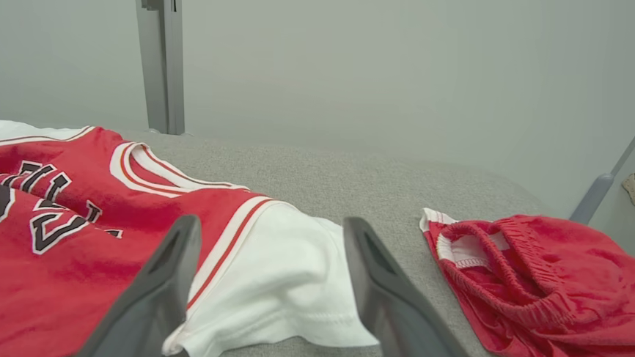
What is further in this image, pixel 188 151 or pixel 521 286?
pixel 188 151

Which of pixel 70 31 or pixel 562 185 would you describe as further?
pixel 562 185

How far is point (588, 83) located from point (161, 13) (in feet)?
2.66

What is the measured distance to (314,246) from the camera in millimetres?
214

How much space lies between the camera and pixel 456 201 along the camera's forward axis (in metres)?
0.40

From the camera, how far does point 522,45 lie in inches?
28.57

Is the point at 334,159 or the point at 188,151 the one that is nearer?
the point at 188,151

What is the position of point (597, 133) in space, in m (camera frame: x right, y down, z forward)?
(0.573, -0.091, 0.836)

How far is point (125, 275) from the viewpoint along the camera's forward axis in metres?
0.20

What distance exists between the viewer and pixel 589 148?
851 mm

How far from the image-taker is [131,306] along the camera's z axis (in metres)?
0.07

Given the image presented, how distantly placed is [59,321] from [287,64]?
1.936 feet

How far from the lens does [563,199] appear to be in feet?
2.98

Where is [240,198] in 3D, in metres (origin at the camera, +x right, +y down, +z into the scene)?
(-0.052, 0.013, 0.243)

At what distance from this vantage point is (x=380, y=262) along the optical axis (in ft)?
0.30

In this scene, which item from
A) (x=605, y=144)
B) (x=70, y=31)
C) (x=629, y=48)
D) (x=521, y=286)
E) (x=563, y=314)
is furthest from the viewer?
(x=605, y=144)

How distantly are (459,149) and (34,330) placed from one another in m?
0.80

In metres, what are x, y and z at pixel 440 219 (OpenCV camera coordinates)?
(0.105, 0.036, 0.335)

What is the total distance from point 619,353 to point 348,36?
22.98 inches

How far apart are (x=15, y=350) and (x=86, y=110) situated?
0.64 meters

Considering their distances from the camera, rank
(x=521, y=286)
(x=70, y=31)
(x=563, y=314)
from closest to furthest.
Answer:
(x=563, y=314) < (x=521, y=286) < (x=70, y=31)

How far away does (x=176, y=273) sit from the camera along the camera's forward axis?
79 millimetres

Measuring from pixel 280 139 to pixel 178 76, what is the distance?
234 millimetres
